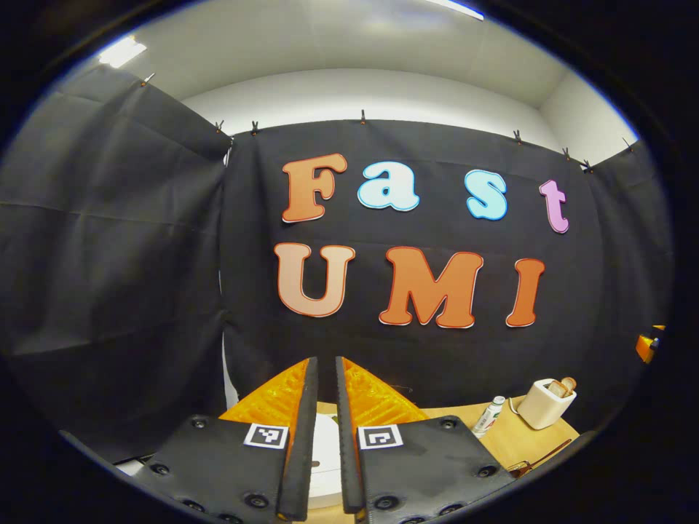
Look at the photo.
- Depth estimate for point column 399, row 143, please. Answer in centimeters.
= 81.4
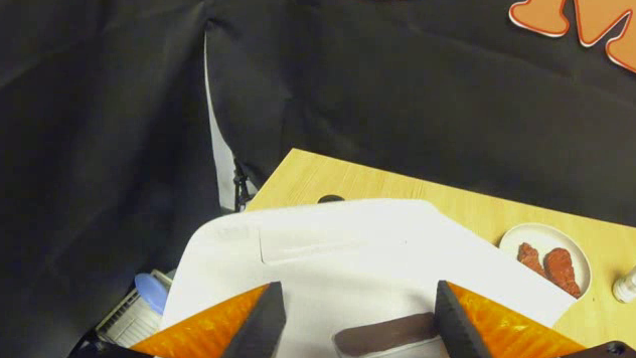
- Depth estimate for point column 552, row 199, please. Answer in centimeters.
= 60.3
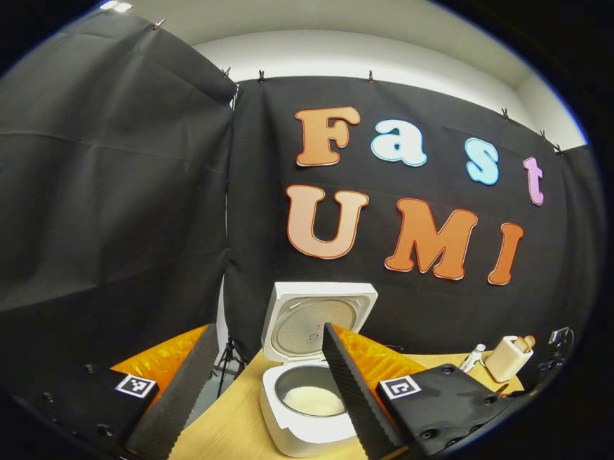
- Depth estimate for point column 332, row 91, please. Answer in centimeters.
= 81.6
